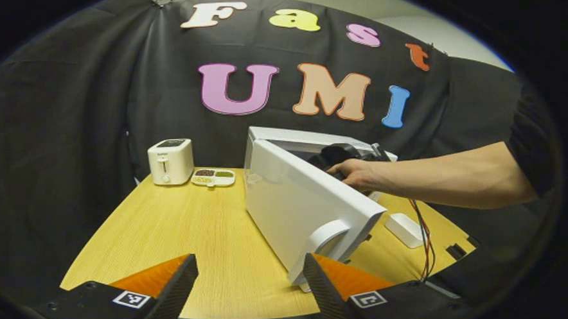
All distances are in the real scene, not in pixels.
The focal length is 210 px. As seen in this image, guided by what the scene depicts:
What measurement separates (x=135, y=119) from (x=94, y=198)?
0.41m

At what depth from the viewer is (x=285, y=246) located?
33.7cm

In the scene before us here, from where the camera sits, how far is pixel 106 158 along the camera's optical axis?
58.0cm

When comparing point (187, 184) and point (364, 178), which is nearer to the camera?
point (364, 178)

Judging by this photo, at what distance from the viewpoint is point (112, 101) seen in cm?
53.9

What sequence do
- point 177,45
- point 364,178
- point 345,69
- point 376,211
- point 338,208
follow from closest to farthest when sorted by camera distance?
1. point 376,211
2. point 338,208
3. point 364,178
4. point 177,45
5. point 345,69

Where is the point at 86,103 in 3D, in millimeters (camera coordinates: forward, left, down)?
(426, 645, -255)

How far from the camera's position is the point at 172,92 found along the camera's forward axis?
66.3 centimetres

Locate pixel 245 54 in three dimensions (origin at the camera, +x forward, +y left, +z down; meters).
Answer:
(0.665, 0.124, -0.452)

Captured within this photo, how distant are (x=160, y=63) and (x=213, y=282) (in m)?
0.82

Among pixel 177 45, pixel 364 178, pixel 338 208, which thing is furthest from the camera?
pixel 177 45

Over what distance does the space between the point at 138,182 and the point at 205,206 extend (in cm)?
52.5

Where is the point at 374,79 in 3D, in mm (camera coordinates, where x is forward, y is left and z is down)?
(800, -416, -413)

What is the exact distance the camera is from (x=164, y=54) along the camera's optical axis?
58.8 cm

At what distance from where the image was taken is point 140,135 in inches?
27.42

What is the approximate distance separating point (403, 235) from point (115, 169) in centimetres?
106.2

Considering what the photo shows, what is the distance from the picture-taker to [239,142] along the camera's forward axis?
81.2 cm

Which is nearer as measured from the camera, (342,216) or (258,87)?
(342,216)

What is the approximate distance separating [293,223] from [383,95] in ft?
2.74

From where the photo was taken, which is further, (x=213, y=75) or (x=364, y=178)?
(x=213, y=75)

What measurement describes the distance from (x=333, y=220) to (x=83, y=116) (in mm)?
797

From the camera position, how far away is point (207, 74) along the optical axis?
2.188ft

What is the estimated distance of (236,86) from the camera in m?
0.71
